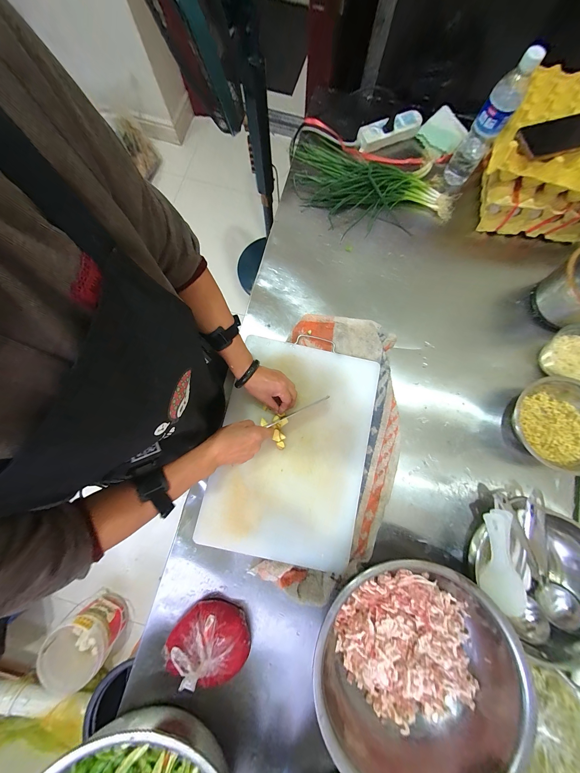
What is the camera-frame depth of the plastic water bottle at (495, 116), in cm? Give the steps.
Edge pixels: (538, 44), (449, 187)
Real size parallel to the image plane ~ 36.4 cm
Apparent size = sqrt((538 - 449)**2 + (187 - 44)**2) = 168 px
Focal length ~ 250 px
Depth = focal length * real size / apparent size = 250 * 36.4 / 168 = 54.2 cm
